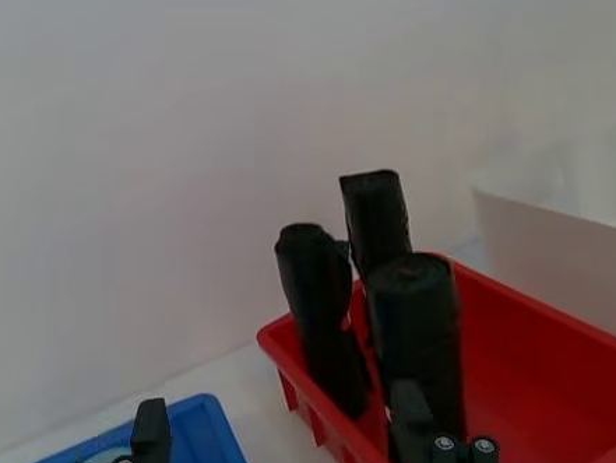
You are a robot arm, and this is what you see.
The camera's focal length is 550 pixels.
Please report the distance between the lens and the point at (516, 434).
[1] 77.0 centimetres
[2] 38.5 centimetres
2

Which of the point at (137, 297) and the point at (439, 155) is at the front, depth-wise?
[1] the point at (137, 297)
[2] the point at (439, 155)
1

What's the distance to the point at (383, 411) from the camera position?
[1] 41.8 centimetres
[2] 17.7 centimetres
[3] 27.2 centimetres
1

